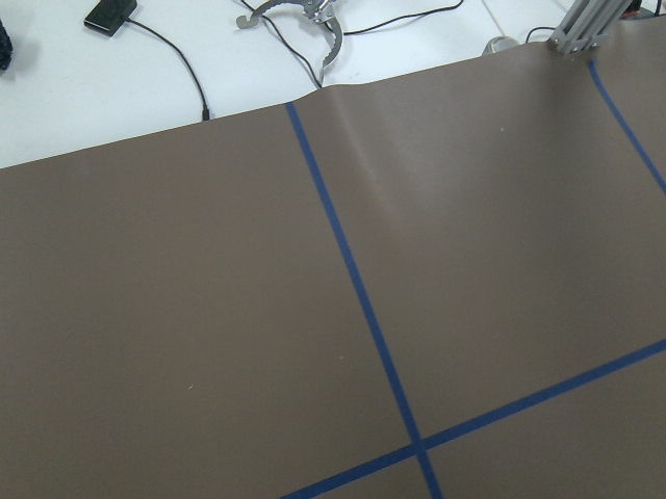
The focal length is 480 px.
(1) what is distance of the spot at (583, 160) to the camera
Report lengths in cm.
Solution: Relative to the camera, the spot at (583, 160) sits at a depth of 58.6 cm.
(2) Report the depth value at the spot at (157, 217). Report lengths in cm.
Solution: The range from the camera to the spot at (157, 217) is 50.6 cm.
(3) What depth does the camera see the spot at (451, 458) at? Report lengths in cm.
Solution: The range from the camera to the spot at (451, 458) is 44.8 cm.
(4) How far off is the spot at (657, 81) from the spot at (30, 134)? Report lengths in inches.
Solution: Straight-line distance, the spot at (30, 134) to the spot at (657, 81): 33.2 in.
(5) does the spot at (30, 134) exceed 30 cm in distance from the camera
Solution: yep
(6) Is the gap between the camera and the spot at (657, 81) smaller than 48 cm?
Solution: nope
